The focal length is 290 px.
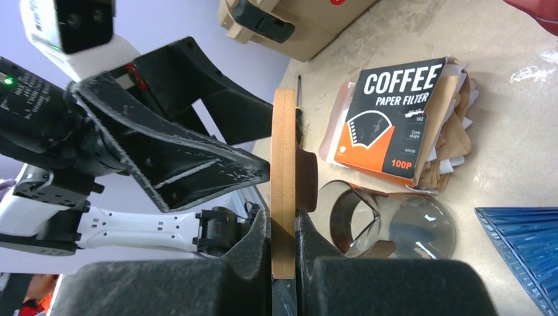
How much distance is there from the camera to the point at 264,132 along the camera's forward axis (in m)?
0.253

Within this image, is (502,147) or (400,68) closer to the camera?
(502,147)

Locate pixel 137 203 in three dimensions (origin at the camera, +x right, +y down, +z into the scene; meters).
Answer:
(-0.377, 0.107, 0.730)

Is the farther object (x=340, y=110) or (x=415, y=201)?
(x=340, y=110)

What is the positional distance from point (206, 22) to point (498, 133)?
0.601 metres

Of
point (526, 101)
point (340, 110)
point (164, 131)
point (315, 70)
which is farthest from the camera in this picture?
point (315, 70)

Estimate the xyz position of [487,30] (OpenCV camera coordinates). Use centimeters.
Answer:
(22.5, -14.5, 31.2)

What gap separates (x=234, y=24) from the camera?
523 mm

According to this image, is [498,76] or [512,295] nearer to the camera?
[512,295]

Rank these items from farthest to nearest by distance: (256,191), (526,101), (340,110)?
1. (256,191)
2. (340,110)
3. (526,101)

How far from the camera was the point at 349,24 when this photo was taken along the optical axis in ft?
1.747

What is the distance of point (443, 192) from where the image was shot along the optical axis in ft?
1.026

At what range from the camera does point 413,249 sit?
1.039ft

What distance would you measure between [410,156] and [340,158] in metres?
0.104

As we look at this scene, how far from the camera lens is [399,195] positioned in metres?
0.347

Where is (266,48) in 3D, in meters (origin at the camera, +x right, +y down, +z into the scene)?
(-0.045, -0.283, 0.711)

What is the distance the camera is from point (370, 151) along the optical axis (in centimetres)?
34.1

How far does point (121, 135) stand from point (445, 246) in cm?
30.9

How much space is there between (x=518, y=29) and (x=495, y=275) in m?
0.243

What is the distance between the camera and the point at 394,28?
434mm

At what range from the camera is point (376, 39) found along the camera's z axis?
466 mm

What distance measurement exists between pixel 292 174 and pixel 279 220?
0.022 m

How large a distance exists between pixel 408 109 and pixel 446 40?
0.407 ft
